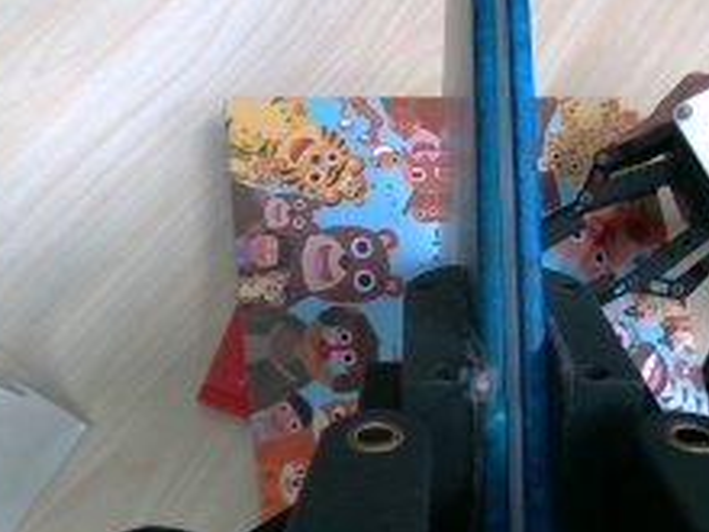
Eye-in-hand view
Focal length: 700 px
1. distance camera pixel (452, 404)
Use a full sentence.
The distance between the lens and pixel (452, 404) is 7.9 centimeters.
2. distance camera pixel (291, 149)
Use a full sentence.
The distance between the lens and pixel (291, 149) is 38.9 centimeters.
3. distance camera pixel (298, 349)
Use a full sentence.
The distance between the lens and pixel (298, 349) is 35.7 centimeters.
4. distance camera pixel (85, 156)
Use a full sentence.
The distance between the lens and pixel (85, 156) is 39.7 centimeters.
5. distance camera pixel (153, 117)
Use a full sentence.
The distance between the lens and pixel (153, 117) is 41.0 centimeters.
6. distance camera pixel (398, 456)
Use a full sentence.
The distance between the lens and pixel (398, 456) is 6.8 centimeters.
